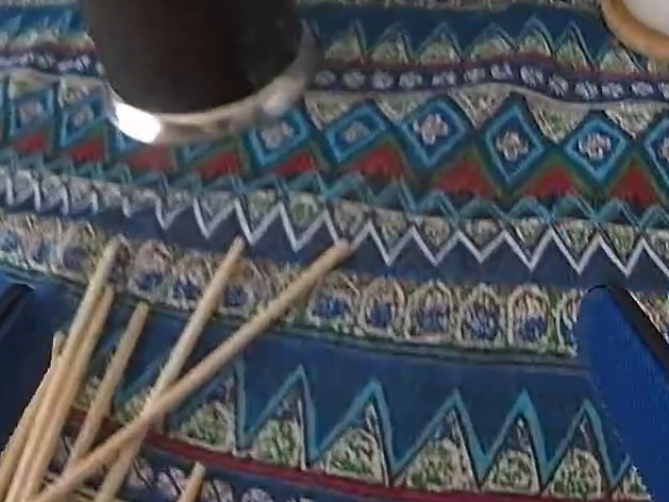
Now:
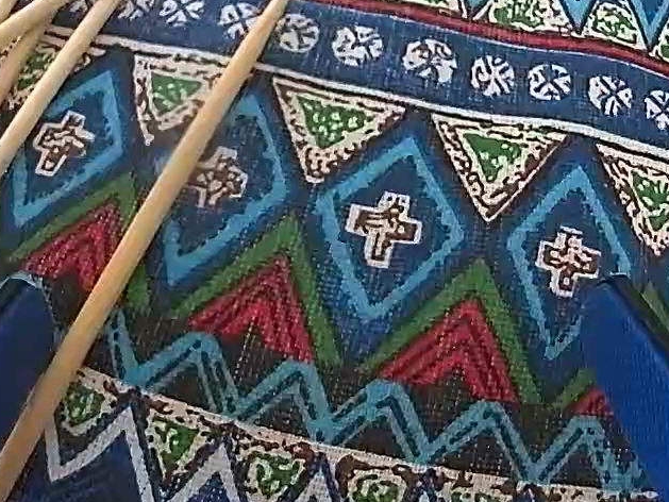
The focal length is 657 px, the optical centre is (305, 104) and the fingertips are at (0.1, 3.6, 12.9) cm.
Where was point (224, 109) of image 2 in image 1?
out of view
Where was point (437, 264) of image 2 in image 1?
out of view
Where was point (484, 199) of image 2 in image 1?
out of view
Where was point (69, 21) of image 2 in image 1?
[91, 484]
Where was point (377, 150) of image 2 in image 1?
out of view
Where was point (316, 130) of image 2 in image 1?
out of view
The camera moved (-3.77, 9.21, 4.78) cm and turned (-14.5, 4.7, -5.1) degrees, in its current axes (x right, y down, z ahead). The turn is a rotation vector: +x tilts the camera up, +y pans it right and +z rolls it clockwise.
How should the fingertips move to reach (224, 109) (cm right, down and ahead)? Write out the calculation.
Match in image 1: out of view, so can't triangulate
Estimated depth ≈ 14.1 cm
Right of the camera = (x - centre x) × depth / focal length = (224 - 305) × 14.1 / 657 = -1.7 cm
Down from the camera = (y - centre y) × depth / focal length = (109 - 104) × 14.1 / 657 = 0.1 cm
Offset = (right, down, depth) - fingertips = (-1.7, 0.1, 14.1) - (0.1, 3.6, 12.9) = (-1.8, -3.5, 1.2) cm
Between the fingers? no
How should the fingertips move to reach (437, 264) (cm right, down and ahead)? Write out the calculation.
Match in image 1: out of view, so can't triangulate
Estimated depth ≈ 12.0 cm
Right of the camera = (x - centre x) × depth / focal length = (437 - 305) × 12.0 / 657 = 2.4 cm
Down from the camera = (y - centre y) × depth / focal length = (264 - 104) × 12.0 / 657 = 2.9 cm
Offset = (right, down, depth) - fingertips = (2.4, 2.9, 12.0) - (0.1, 3.6, 12.9) = (2.3, -0.7, -0.9) cm
Between the fingers? maybe
